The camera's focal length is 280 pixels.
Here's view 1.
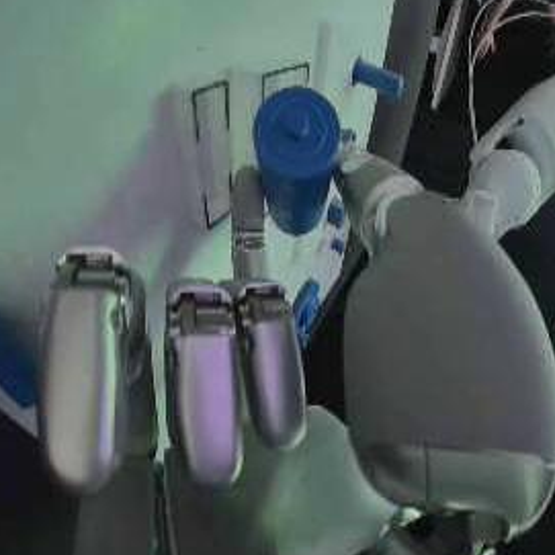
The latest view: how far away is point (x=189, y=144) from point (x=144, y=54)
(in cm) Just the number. 3.5
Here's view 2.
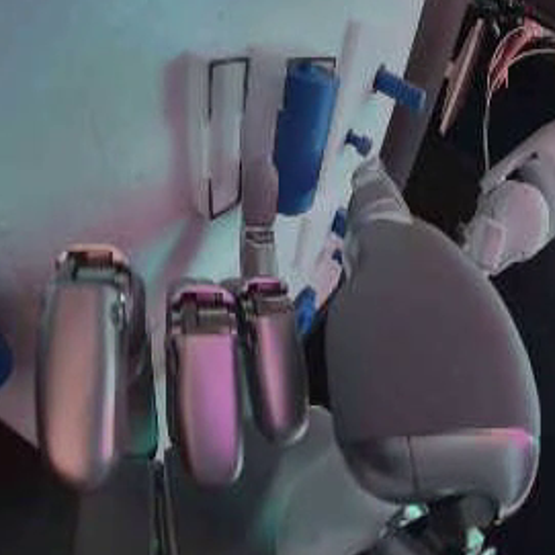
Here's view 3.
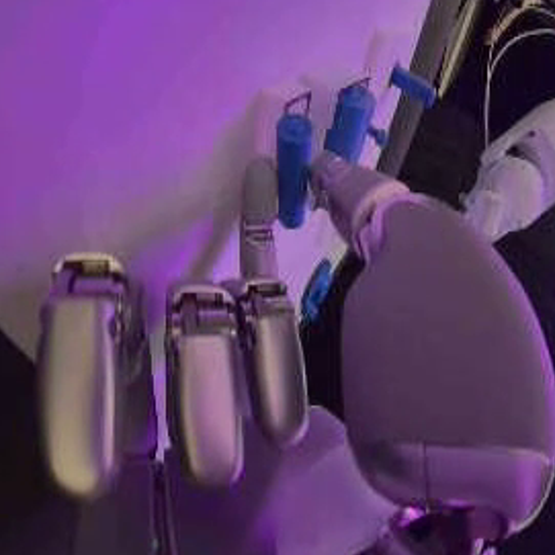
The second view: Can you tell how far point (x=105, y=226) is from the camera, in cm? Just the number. 9.2
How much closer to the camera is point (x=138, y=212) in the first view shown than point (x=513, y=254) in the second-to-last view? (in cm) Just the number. 15.3
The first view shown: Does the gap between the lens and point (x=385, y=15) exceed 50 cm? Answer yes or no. No
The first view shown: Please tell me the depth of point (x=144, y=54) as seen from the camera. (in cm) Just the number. 8.2
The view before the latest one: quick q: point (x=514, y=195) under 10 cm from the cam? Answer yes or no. No
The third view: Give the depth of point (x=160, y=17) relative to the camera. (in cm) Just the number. 5.9
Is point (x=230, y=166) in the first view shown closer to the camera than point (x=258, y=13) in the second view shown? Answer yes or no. No
